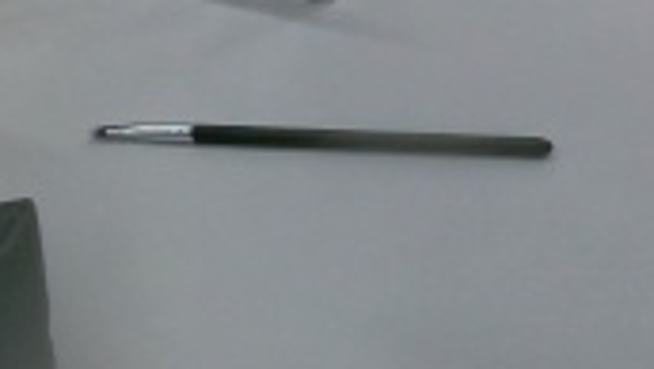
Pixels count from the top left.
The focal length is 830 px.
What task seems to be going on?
The gripper seems to be getting ready to pick up the thin item lying on the pale surface.
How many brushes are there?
There is one brush.
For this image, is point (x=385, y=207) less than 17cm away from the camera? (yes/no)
No.
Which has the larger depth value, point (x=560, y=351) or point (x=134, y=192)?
Point (x=134, y=192).
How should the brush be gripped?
Gently, by the middle of its handle.
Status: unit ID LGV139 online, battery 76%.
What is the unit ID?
LGV139
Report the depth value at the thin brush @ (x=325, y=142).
26.9cm.
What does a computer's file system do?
It organizes how data is stored and found on a drive.
